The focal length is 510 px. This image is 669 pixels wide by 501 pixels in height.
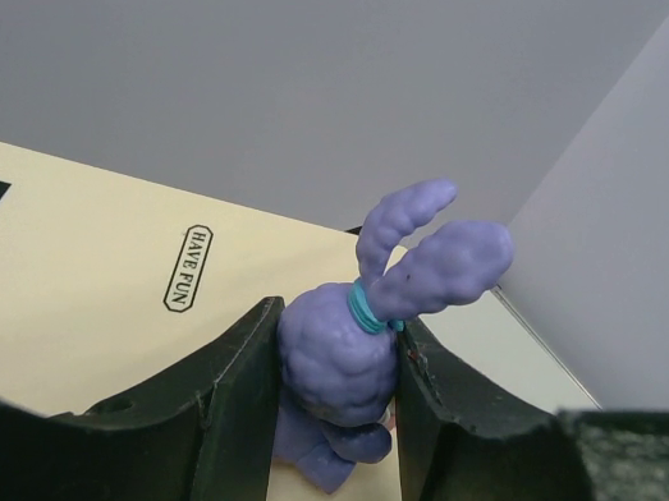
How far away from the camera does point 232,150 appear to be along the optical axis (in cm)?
44.4

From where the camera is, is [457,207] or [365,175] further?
[457,207]

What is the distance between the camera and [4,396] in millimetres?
137

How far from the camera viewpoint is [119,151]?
15.45 inches

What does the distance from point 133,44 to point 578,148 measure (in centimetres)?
70.9

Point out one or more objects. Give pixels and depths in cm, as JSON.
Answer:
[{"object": "purple long-eared bunny", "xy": [338, 359], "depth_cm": 11.7}, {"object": "beige board", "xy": [88, 289], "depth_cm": 16.7}]

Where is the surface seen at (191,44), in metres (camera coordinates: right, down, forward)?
(-0.100, -0.144, 0.354)

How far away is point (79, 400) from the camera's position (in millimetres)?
142

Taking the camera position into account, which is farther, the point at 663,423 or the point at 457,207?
the point at 457,207

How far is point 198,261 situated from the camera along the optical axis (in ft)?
0.621

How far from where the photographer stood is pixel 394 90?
1.614ft

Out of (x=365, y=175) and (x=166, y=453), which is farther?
(x=365, y=175)

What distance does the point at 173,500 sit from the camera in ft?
0.212

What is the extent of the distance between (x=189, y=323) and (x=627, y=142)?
2.542 ft

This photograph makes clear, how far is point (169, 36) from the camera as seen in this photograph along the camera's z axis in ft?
1.121

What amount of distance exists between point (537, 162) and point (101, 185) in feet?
2.429

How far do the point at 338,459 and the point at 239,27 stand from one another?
319 millimetres

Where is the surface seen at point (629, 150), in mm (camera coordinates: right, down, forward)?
(447, -152, 740)
